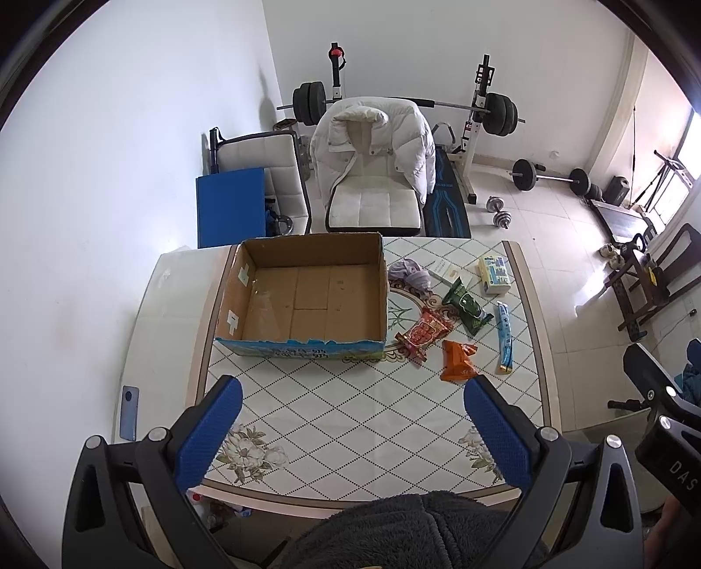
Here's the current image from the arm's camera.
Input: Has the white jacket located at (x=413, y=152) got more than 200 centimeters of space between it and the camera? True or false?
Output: False
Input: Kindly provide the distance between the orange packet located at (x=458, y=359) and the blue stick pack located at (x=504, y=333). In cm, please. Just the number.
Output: 14.8
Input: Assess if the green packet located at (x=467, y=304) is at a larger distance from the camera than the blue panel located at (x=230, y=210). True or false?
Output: False
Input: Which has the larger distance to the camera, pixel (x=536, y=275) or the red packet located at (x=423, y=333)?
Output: pixel (x=536, y=275)
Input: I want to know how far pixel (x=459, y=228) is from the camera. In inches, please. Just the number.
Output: 60.2
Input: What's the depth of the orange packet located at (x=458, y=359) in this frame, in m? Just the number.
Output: 0.517
